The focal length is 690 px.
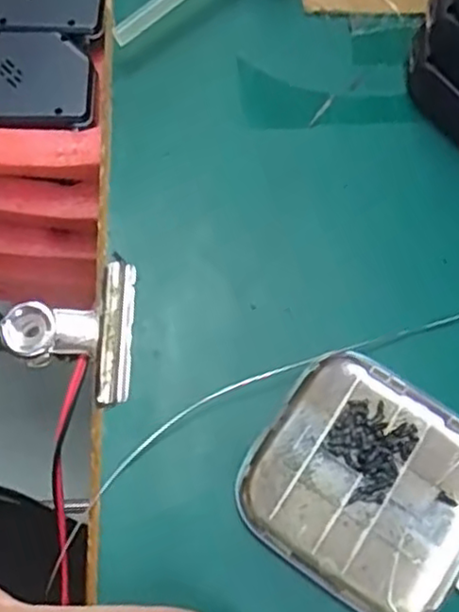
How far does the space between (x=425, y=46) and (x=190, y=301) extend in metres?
0.13

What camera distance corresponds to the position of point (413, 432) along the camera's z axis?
0.23 m

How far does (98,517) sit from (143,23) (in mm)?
184

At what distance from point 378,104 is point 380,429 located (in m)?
0.13

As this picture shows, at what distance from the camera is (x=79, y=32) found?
0.38m

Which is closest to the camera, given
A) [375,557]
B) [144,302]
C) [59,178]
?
[375,557]

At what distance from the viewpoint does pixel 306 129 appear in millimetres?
270

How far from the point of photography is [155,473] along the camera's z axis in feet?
0.76

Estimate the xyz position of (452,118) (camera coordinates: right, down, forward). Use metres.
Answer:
(0.086, -0.072, 0.268)

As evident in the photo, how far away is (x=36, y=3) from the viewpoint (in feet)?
1.27

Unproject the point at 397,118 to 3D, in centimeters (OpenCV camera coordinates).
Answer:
(6.7, -7.5, 27.7)

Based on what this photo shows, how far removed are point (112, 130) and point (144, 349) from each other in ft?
0.29

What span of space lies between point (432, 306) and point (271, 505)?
0.299 ft

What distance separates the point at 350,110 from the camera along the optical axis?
0.903 feet

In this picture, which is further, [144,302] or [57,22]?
[57,22]

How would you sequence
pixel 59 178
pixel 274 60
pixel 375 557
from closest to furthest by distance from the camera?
1. pixel 375 557
2. pixel 274 60
3. pixel 59 178

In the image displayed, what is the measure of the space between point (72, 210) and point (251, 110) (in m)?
0.16

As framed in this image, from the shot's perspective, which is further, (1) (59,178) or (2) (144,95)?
(1) (59,178)

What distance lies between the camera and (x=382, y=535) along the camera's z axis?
0.23 m

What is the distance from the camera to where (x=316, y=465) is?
0.23m

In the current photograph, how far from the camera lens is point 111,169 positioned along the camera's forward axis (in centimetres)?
26.0

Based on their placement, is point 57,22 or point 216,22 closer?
point 216,22

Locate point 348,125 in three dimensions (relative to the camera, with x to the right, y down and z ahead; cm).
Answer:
(4.7, -7.2, 27.3)
